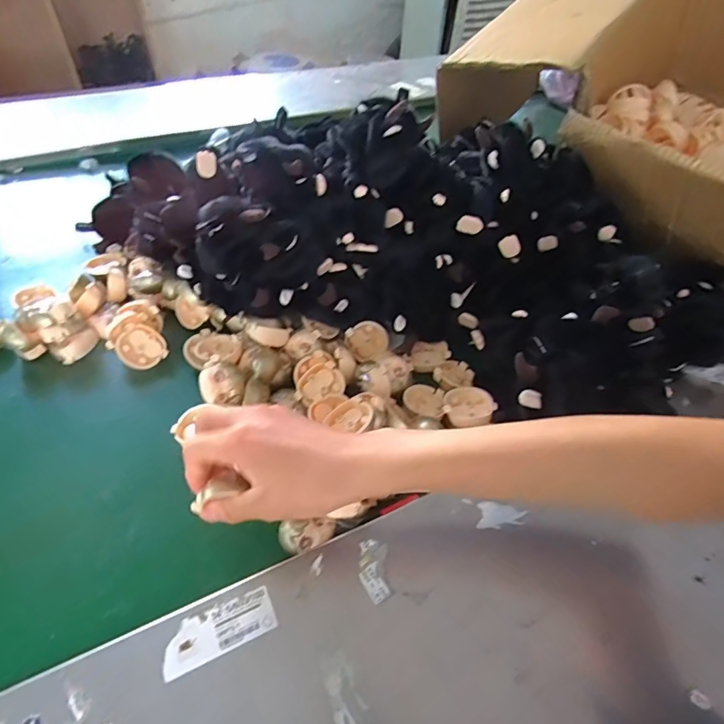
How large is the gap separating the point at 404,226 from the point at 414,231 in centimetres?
1.4

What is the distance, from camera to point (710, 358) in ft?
1.573

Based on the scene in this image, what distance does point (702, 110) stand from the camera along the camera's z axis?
70.4 centimetres

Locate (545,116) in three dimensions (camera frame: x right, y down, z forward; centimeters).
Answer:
(44.2, -59.0, 111.0)

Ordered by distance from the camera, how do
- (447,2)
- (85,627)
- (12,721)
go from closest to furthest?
(12,721)
(85,627)
(447,2)

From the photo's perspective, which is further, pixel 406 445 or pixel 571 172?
pixel 571 172

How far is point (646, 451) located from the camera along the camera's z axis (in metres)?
0.292

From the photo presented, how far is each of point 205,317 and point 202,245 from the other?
13.0 centimetres

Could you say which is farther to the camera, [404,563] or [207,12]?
[207,12]

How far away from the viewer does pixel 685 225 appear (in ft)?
1.743

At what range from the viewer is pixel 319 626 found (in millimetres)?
335

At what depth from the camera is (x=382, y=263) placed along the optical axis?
0.513 metres

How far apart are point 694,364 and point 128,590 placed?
58.1cm

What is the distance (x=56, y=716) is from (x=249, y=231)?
39.1cm

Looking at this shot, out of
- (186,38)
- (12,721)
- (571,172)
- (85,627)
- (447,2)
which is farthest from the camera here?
(186,38)

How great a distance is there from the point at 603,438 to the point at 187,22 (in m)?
2.610

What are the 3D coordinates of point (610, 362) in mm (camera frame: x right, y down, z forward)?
(239, 0, 445)

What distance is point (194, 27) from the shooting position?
214.7cm

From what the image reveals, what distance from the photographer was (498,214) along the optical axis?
516mm

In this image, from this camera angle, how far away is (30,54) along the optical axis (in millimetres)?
1709

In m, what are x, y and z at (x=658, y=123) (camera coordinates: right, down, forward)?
(0.429, -0.346, 0.670)

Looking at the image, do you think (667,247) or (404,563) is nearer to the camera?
(404,563)

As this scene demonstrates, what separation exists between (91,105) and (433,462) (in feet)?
3.283
